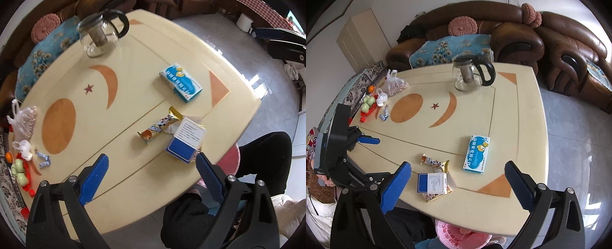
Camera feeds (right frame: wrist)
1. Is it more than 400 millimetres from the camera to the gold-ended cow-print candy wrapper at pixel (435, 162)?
nope
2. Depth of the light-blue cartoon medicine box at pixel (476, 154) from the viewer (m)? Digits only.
0.332
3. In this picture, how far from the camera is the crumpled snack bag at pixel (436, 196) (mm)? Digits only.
293
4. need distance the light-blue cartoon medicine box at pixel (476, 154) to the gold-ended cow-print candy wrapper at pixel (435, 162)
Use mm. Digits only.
125
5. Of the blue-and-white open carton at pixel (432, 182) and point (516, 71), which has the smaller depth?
blue-and-white open carton at pixel (432, 182)
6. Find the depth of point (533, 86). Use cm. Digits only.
44.0
